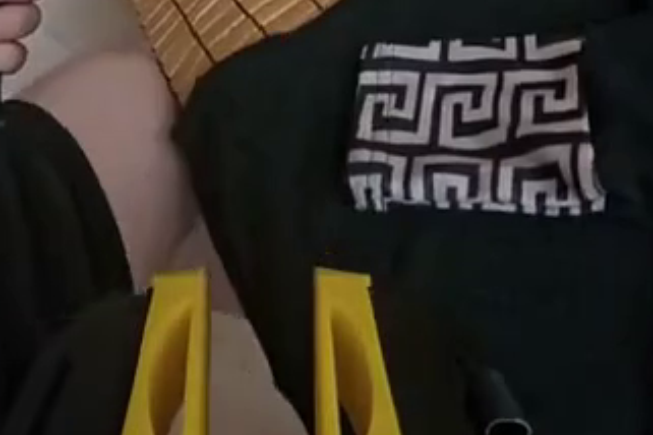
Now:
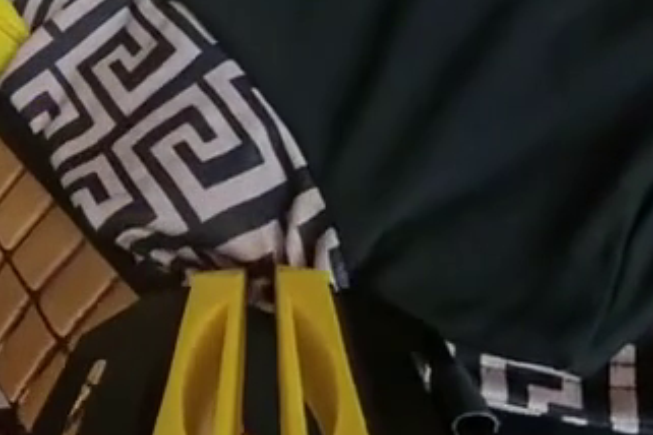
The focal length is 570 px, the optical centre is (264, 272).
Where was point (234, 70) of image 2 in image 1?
moved
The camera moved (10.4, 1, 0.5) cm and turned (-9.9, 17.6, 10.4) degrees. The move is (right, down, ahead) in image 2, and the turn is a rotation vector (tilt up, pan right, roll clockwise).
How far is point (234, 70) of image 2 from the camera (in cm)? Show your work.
Match in image 1: it moved, so can't triangulate
Depth ~ 18.6 cm
